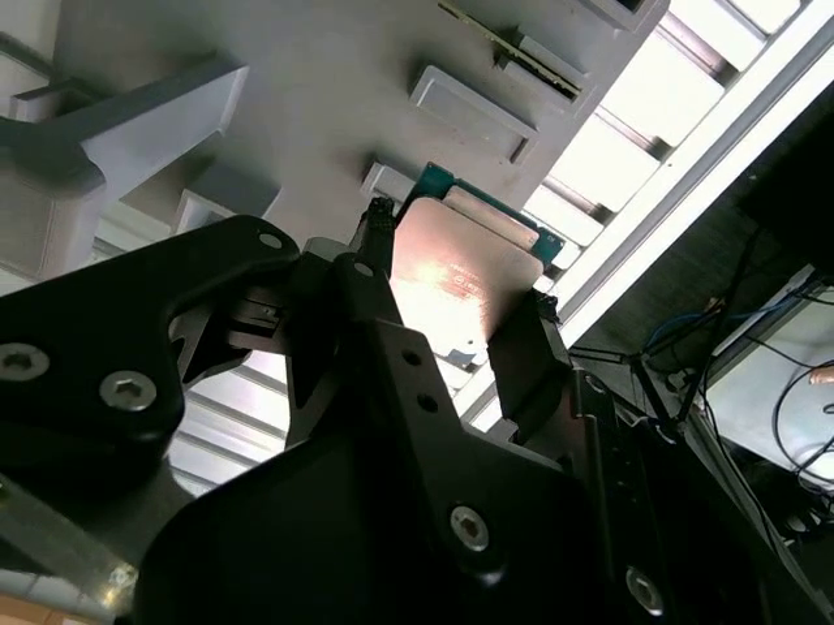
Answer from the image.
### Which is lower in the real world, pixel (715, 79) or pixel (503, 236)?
It's pixel (715, 79).

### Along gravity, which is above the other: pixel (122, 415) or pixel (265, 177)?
Pixel (122, 415) is higher.

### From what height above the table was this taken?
The camera is at 24 centimeters.

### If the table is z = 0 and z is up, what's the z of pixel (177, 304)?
Its height is 18 centimeters.

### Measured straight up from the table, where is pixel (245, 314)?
Its height is 16 centimeters.

